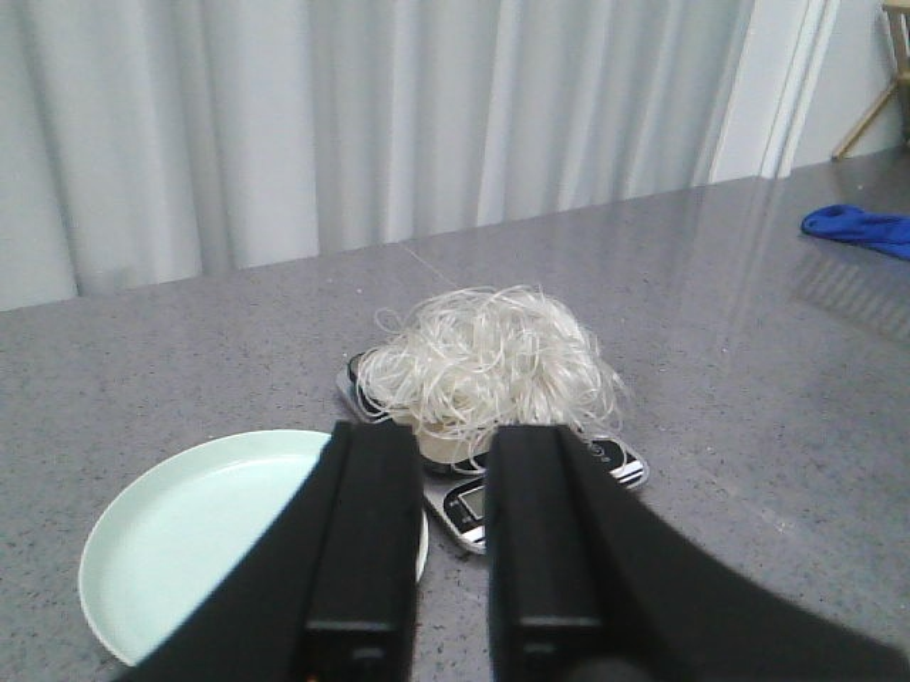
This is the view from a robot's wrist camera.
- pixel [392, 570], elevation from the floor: 25.7cm.
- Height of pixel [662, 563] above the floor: 26.4cm.
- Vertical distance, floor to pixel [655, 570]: 26.4cm.
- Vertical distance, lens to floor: 32.0cm.
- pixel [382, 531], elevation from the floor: 25.6cm.
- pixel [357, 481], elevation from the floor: 25.4cm.
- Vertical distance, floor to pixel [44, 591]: 0.0cm.
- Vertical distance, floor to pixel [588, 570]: 25.7cm.
